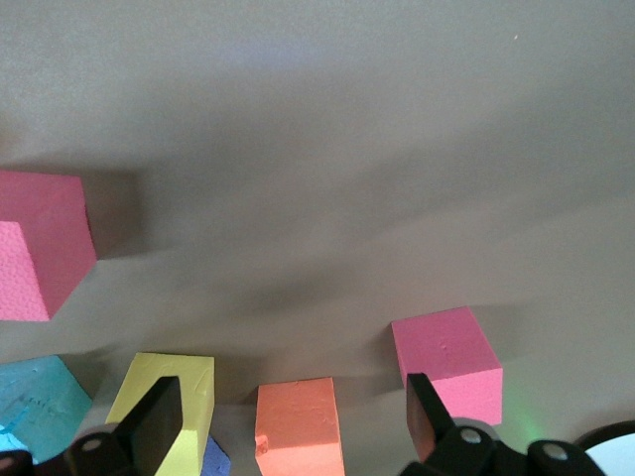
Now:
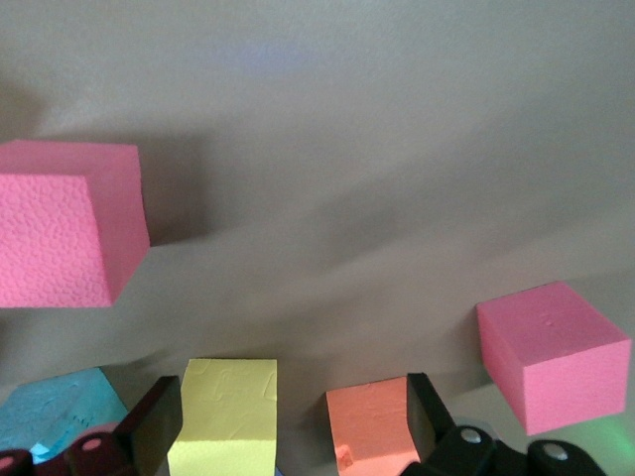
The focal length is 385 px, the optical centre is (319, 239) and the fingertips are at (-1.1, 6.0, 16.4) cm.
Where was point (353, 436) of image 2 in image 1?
[273, 428]
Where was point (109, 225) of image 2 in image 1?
[46, 255]
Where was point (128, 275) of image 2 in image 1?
[69, 290]
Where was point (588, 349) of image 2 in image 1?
[467, 374]
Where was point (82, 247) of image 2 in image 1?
[21, 275]
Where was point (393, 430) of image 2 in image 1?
[307, 425]
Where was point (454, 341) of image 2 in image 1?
[373, 351]
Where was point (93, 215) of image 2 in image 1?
[28, 251]
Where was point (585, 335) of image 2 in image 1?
[468, 361]
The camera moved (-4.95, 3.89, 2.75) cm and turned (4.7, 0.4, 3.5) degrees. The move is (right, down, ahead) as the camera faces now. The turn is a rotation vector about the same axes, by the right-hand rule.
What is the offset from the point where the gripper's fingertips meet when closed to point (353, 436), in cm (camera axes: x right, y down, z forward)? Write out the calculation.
Same point in image 1: (273, 428)
Lens distortion: small
Corrected for the turn = (273, 428) rotated by (-4.7, -0.4, -3.5) degrees = (281, 472)
Parallax in x = 281 - 353 = -72 px
Pixels from centre = 281 - 319 = -38 px
Depth = (focal length * move right - pixels from centre * move ahead) / parallax = (385 * (-4.95) - (-38) * 2.75) / (-72) = (-1905.75 - (-104.5)) / (-72) = -1801.25 / (-72) = 25.0 cm
Right of the camera: about 2.2 cm
Down from the camera: about 12.9 cm
From the fingertips = (right, down, depth) - fingertips = (2.2, 12.9, 25.0) - (-1.1, 6.0, 16.4) = (3.3, 6.9, 8.6) cm
Between the fingers? no
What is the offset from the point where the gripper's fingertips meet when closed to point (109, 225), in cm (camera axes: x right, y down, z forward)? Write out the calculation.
Same point in image 1: (46, 255)
Lens distortion: small
Corrected for the turn = (46, 255) rotated by (-4.7, -0.4, -3.5) degrees = (42, 304)
Parallax in y = 304 - 225 = 79 px
Pixels from centre = 304 - 239 = 65 px
Depth = (focal length * move down - pixels from centre * move ahead) / parallax = (385 * 3.89 - 65 * 2.75) / 79 = (1497.65 - 178.75) / 79 = 1318.9 / 79 = 16.7 cm
Right of the camera = (x - centre x) * depth / focal length = (109 - 319) * 16.7 / 385 = -9.1 cm
Down from the camera = (y - centre y) * depth / focal length = (225 - 239) * 16.7 / 385 = -0.6 cm
From the fingertips = (right, down, depth) - fingertips = (-9.1, -0.6, 16.7) - (-1.1, 6.0, 16.4) = (-8.0, -6.6, 0.3) cm
Between the fingers? no
